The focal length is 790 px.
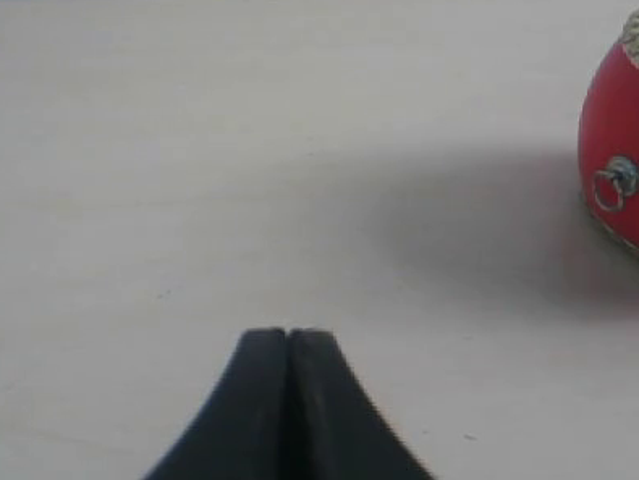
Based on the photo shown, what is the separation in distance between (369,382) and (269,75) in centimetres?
26.7

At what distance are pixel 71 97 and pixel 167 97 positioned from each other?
0.201ft

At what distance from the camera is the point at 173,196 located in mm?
423

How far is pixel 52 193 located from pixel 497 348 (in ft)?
0.795

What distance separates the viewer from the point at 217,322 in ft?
1.159

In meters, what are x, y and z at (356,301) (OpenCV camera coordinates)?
(0.017, 0.028, 0.366)

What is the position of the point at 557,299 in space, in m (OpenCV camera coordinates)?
(0.107, 0.027, 0.370)

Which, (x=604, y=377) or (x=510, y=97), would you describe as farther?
(x=510, y=97)

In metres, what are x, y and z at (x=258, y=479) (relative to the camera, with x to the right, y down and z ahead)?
(-0.006, 0.023, 0.079)

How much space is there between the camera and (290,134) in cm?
47.4

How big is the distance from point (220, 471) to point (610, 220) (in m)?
0.339

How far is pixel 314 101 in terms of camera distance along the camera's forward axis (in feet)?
1.656

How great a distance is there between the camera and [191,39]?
572 millimetres

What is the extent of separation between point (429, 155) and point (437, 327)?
0.444 ft

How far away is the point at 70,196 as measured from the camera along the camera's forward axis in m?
0.421

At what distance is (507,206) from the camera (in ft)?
1.390

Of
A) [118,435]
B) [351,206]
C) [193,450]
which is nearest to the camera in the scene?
[193,450]

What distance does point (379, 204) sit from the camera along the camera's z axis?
0.422 m

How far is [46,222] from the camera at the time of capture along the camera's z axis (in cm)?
40.4

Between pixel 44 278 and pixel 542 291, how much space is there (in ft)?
0.758

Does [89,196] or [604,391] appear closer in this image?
[604,391]

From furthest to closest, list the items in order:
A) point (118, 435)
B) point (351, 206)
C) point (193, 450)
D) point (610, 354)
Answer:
point (351, 206) → point (610, 354) → point (118, 435) → point (193, 450)

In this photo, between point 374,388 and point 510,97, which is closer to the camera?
point 374,388
